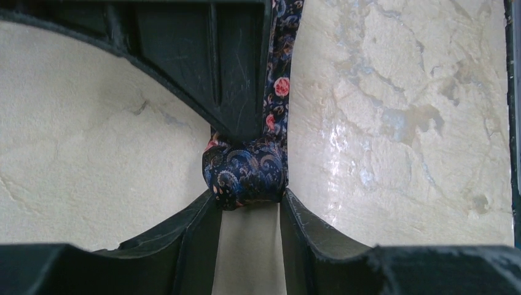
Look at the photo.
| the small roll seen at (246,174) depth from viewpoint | 5 inches |
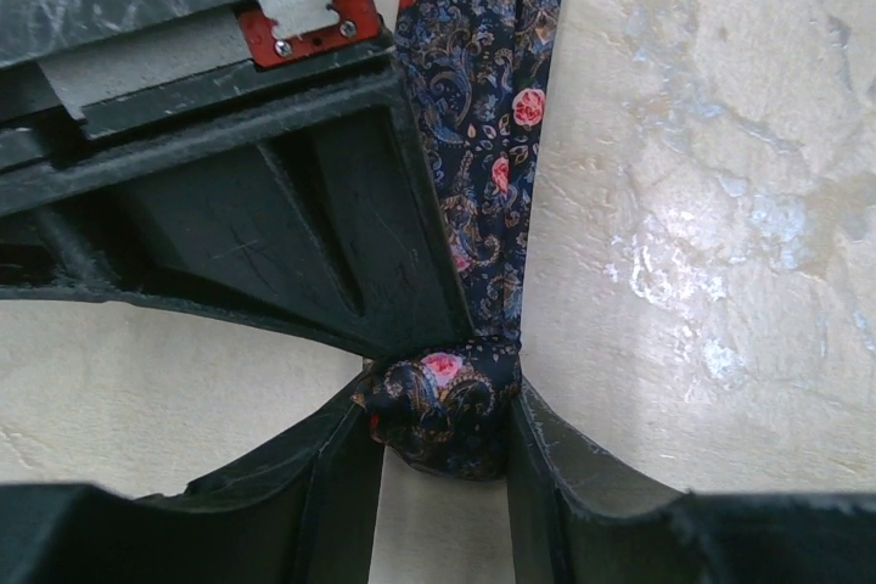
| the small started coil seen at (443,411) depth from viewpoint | 5 inches |
